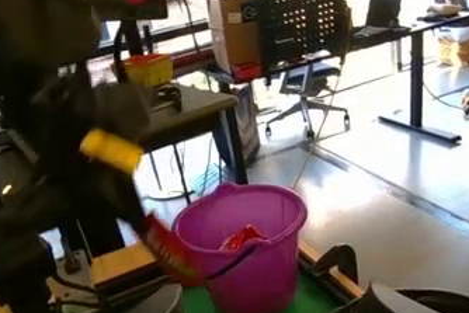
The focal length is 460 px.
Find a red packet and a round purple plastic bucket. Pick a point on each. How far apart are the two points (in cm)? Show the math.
Red packet: at (162, 240), depth ≈ 45.5 cm
Round purple plastic bucket: at (252, 292), depth ≈ 54.3 cm
Gap across the image ≈ 11.3 cm
Depth gap = 54.3 - 45.5 = 8.8 cm
Straight-line distance = √(gap across the image² + depth gap²) = √(11.3² + 8.8²) = 14.3 cm
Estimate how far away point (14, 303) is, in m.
0.596
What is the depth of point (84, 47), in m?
0.296
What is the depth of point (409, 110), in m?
3.336
